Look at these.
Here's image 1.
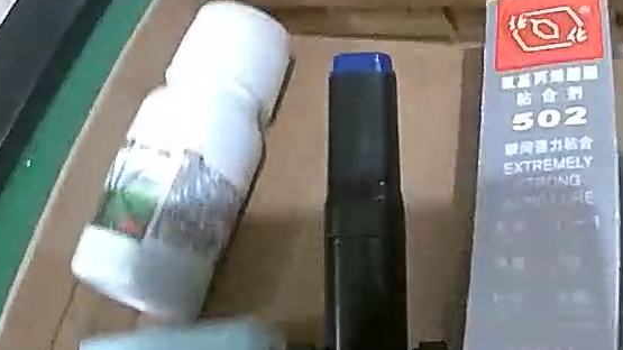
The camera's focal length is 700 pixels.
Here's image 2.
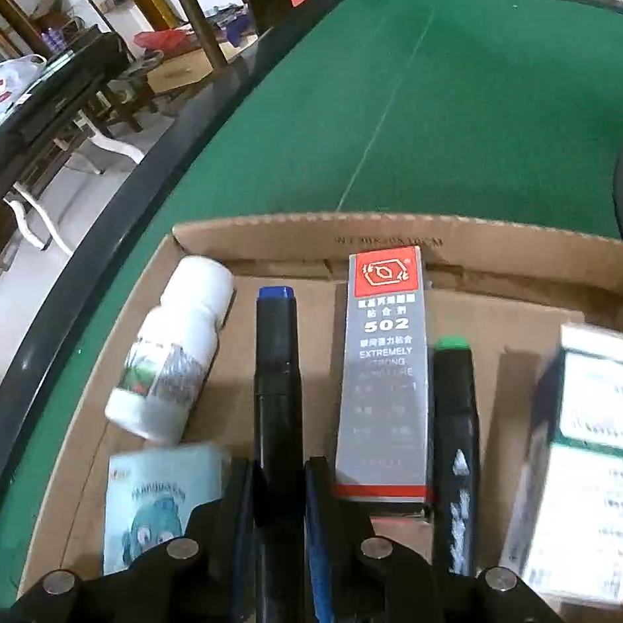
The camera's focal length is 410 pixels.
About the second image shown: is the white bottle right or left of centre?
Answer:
Left.
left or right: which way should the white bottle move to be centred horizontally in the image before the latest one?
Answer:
Right.
